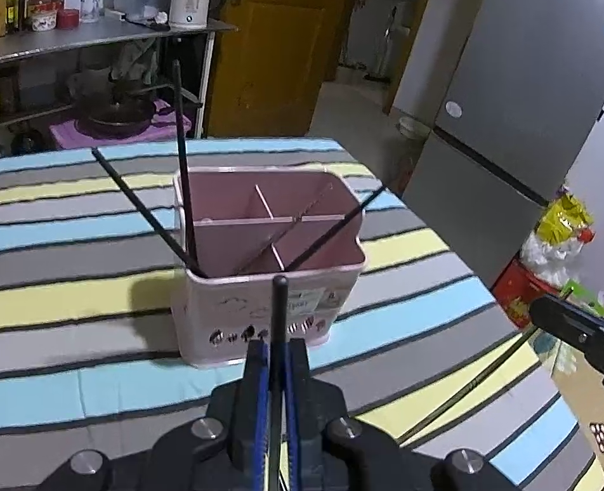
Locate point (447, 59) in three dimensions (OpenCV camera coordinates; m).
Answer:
(1.144, -1.424, 2.626)

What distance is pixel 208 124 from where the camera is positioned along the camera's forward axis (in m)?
1.704

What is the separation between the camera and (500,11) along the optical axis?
92.9 centimetres

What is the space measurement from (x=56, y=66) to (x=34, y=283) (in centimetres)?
132.7

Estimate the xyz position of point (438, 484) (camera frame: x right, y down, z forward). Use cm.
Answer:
(2.9, 4.9, 6.6)

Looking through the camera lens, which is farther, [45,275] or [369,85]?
[369,85]

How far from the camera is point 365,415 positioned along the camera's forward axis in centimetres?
32.4

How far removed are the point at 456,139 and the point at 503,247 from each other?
406 millimetres

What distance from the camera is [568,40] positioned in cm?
83.1

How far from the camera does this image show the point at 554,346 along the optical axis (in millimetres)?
851

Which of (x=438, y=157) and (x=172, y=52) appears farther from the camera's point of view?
(x=172, y=52)

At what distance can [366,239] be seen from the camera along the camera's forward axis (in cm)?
51.2

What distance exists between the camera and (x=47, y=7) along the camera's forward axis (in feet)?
3.298

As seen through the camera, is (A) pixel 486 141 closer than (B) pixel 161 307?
No

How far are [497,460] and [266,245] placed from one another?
31.0 cm

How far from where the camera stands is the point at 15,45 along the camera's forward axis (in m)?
0.844

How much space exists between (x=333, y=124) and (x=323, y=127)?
11.8 centimetres

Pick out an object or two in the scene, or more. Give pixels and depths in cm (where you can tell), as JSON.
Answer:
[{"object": "grey fridge", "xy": [521, 81], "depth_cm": 99.0}, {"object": "pink divided organizer", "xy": [273, 303]}, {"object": "table", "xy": [26, 297], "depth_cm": 31.0}]
